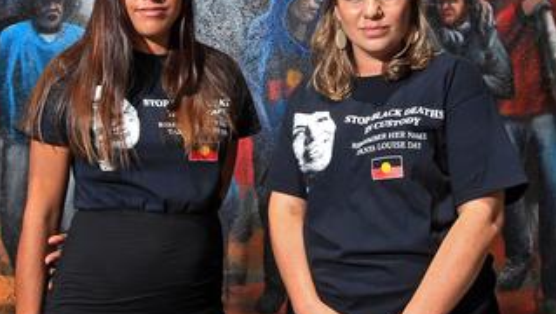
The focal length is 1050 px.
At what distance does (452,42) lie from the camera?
4900 millimetres

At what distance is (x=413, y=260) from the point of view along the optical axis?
244cm

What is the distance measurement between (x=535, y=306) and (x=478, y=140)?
275 centimetres

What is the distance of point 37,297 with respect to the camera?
8.52ft

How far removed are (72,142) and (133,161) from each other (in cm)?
16

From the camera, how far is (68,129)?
8.42ft

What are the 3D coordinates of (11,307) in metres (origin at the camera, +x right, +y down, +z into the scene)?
(-1.24, 0.70, 4.89)

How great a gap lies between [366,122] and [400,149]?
11 cm

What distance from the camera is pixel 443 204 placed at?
248cm

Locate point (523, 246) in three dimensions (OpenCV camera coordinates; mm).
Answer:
(1156, 421, 4971)

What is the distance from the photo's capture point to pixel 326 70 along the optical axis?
263 cm

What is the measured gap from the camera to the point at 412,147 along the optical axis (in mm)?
2445

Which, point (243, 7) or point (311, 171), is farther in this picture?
point (243, 7)

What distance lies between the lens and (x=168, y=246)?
2.58 metres

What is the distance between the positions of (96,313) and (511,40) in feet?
9.69

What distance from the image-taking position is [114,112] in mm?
2559

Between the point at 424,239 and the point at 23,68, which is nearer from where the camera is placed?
the point at 424,239

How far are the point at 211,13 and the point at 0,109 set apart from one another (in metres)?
1.08

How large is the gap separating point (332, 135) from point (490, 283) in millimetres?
522

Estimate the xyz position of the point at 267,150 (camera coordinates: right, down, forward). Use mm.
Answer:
(-49, -29, 4904)
